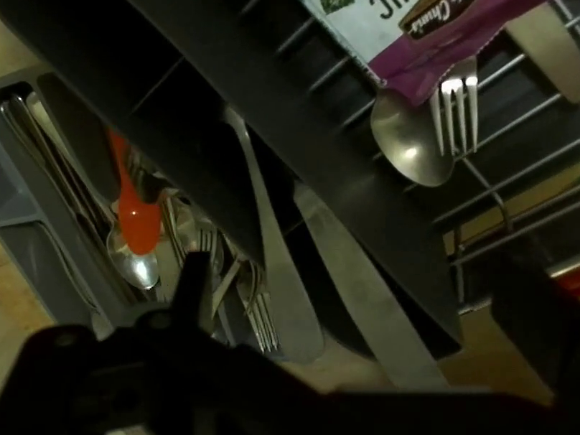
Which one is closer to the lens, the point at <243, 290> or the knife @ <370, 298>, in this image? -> knife @ <370, 298>
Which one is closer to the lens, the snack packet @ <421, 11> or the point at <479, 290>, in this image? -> snack packet @ <421, 11>
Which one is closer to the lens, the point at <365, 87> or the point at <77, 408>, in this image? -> point at <77, 408>
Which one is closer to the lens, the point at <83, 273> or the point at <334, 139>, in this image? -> point at <334, 139>
